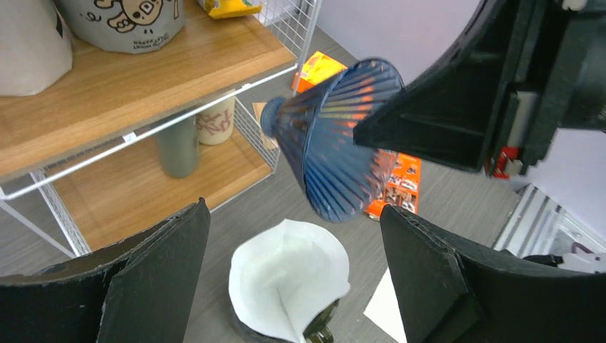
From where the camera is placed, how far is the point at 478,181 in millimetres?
666

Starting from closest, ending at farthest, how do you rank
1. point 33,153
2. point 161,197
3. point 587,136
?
point 33,153
point 161,197
point 587,136

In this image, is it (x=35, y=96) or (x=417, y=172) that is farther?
(x=417, y=172)

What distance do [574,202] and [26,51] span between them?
90.8cm

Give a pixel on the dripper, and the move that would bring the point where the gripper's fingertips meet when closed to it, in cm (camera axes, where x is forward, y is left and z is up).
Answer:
(336,143), offset (6.2, -2.6, 3.8)

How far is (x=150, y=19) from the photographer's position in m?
0.277

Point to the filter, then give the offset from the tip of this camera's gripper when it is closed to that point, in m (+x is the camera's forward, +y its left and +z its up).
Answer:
(286, 275), offset (0.194, 0.015, -0.097)

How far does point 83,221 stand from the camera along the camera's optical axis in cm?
43.5

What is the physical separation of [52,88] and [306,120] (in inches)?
9.66

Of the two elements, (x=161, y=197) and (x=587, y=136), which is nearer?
(x=161, y=197)

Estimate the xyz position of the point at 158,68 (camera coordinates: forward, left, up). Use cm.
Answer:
(29.9, 14.1, 10.1)

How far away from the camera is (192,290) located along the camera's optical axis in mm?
125

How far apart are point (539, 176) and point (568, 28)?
2.274 ft

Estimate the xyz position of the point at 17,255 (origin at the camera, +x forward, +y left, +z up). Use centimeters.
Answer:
(40.7, 38.0, -11.1)

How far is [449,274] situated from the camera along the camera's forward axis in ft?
0.269

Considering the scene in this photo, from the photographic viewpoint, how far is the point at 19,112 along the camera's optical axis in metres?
0.246

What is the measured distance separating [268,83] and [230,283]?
1.618 ft

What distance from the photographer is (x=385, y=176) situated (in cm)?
21.0

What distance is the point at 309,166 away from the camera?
201mm
